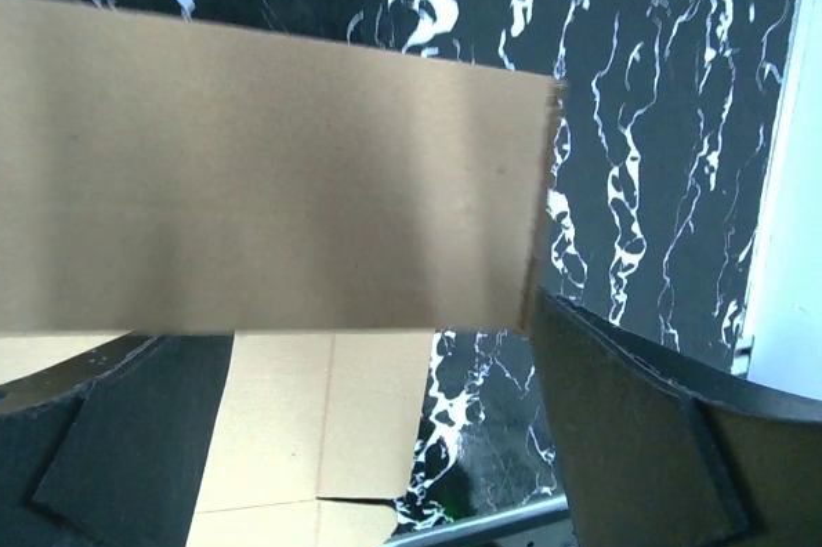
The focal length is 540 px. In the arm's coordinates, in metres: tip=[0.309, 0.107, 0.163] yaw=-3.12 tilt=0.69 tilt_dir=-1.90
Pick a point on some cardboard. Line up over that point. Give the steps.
Cardboard: at (156, 174)
Going straight down, the gripper lands at: (378, 300)
Error right in the image ≈ -0.050 m
Error up in the image ≈ 0.040 m
Image right, in the arm's axes = (cos(yaw), sin(yaw)) = (cos(-3.12), sin(-3.12)) = (-1.000, -0.022)
Image up, in the arm's axes = (-sin(yaw), cos(yaw)) = (0.022, -1.000)
Move = error right × image right + error up × image up = -0.050 × (-1.000, -0.022) + 0.040 × (0.022, -1.000) = (0.051, -0.039) m
Target = tip + move = (0.309, 0.107) + (0.051, -0.039) = (0.360, 0.068) m
Distance to move = √(0.051² + (-0.039)²) = 0.064 m
Lined up before moving (within 0.02 m)? 0.064 ≥ 0.02, so no
